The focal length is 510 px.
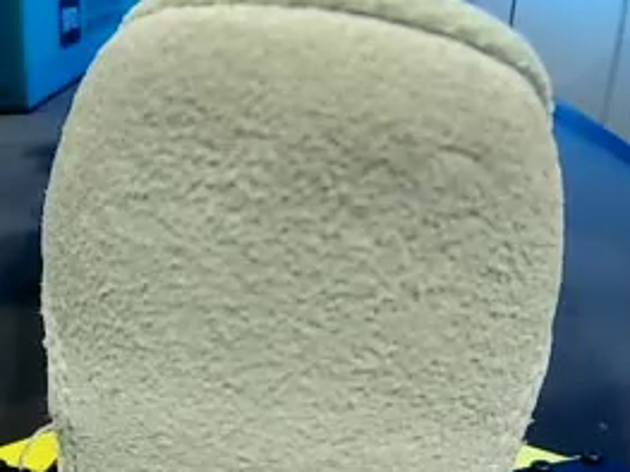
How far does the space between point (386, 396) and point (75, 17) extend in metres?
0.536

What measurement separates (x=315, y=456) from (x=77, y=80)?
536 millimetres

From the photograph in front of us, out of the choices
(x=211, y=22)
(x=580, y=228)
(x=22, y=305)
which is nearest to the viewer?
(x=211, y=22)

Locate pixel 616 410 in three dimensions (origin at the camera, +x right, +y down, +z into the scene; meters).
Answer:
(0.118, 0.066, 0.162)

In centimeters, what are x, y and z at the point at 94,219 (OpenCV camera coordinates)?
(-2.3, -0.2, 4.9)

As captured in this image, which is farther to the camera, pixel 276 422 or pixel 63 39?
pixel 63 39

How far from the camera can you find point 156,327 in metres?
0.050

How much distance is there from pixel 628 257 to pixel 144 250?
1.012 feet

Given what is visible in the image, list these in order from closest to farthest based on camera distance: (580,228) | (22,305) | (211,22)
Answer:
(211,22) → (22,305) → (580,228)

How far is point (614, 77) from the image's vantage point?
76.48 inches

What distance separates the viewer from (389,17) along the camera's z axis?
4.8 cm

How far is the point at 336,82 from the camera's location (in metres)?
0.046

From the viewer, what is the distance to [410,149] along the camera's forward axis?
1.86 inches

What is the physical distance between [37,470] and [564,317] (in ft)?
0.709

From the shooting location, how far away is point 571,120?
0.571m

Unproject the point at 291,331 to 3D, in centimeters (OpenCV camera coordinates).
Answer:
(-0.2, 1.0, 5.0)

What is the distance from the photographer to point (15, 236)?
218mm

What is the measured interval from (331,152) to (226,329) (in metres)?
0.020

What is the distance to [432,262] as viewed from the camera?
4.9 cm

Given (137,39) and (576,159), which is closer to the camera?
(137,39)

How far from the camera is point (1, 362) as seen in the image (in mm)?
148

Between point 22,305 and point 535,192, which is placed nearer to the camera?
point 535,192

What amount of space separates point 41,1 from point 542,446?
0.480 meters
